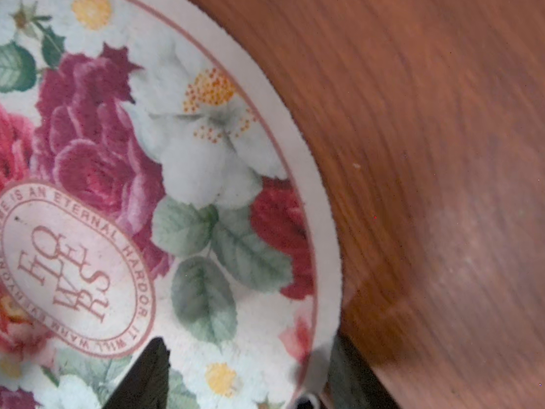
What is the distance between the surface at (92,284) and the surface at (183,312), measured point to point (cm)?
My estimate is 3.3 cm.
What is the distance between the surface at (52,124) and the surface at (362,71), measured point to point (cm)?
My estimate is 8.7 cm.
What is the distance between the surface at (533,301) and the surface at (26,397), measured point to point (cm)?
My estimate is 17.9 cm.
